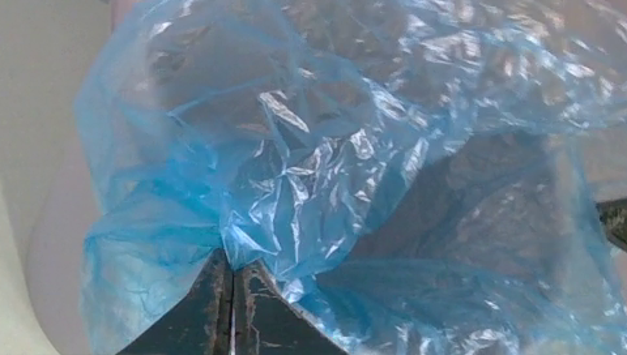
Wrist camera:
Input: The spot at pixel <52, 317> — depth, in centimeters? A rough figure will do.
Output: 37cm
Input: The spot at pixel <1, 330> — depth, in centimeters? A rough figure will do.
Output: 35cm
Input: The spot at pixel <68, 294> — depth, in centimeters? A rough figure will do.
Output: 37cm
